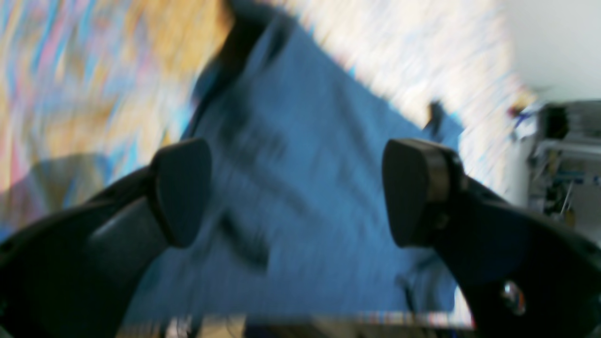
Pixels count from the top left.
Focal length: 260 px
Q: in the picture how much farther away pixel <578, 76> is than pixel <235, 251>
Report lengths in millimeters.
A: approx. 551 mm
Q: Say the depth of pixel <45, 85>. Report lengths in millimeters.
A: approx. 154 mm
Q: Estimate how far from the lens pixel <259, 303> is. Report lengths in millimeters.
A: approx. 257 mm
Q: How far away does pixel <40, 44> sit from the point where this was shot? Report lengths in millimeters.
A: approx. 151 mm
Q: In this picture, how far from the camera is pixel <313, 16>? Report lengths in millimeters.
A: approx. 275 mm
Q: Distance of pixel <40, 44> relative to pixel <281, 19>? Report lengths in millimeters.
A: approx. 185 mm
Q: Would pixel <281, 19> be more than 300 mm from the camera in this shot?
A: no
